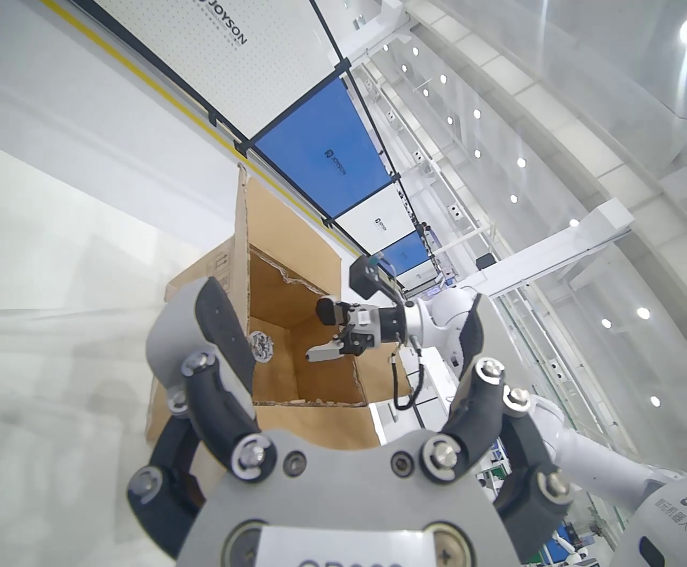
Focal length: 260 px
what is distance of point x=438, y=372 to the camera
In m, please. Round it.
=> Around 1.86 meters
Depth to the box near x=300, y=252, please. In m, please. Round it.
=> Around 0.51 meters
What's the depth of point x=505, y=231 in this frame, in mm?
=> Around 5640 millimeters
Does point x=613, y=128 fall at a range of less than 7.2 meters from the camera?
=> Yes
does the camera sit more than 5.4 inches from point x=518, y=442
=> No
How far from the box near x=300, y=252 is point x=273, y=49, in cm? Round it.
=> Around 201 centimeters
